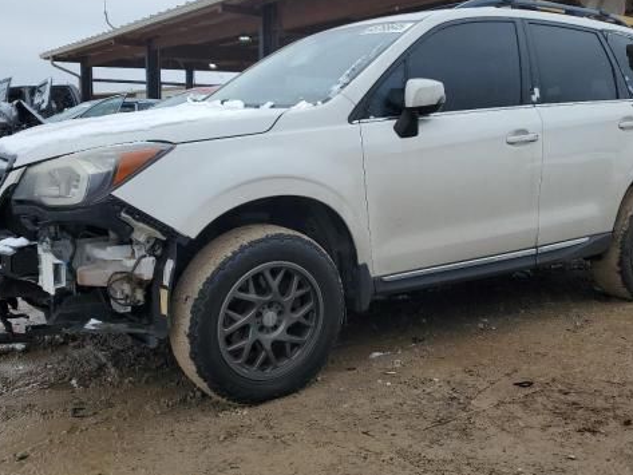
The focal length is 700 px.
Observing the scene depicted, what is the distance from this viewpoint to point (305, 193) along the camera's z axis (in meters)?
3.15

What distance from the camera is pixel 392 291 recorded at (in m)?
3.49

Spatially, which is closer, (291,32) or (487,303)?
(487,303)

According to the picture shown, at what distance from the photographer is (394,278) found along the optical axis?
3.49 meters

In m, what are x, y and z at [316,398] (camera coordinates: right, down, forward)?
(0.00, 0.72, 3.20)

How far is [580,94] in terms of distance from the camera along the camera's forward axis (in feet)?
14.0

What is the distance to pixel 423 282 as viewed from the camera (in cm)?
360

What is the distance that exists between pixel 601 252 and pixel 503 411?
1868 mm

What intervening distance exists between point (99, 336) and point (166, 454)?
5.13ft

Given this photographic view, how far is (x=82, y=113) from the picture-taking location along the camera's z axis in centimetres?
1250

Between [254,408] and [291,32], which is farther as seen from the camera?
[291,32]

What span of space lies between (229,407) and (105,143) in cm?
125

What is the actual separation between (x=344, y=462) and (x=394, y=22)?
2332mm

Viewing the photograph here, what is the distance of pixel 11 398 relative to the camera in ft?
11.0

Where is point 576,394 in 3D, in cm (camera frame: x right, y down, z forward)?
(119, 71, 322)

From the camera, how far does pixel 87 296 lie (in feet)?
9.60

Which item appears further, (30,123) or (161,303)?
(30,123)

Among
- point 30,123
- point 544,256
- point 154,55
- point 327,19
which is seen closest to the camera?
point 544,256

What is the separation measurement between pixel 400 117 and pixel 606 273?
2056mm

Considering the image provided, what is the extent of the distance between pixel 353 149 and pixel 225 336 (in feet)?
3.43

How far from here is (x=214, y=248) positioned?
2.99m

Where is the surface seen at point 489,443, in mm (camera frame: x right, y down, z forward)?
(675, 805, 2768)

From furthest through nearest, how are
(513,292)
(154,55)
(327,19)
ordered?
(154,55) → (327,19) → (513,292)
